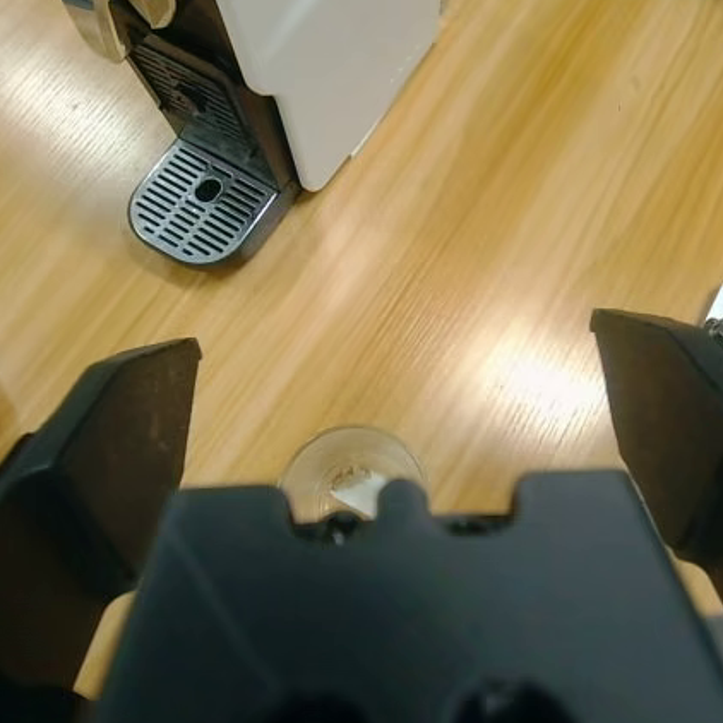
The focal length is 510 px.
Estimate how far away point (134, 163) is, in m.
0.374
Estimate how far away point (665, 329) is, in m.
0.093
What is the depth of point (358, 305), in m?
0.346
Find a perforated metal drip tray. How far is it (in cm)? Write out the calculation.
Position in the image: (199, 208)
Edges: (143, 181), (263, 240)
Size in pixels = √((263 - 143)² + (240 - 181)²) = 134 px
Actual size ≈ 8.8 cm
Distance = focal length × actual size / size in pixels = 510 × 8.8 / 134 = 33.5 cm
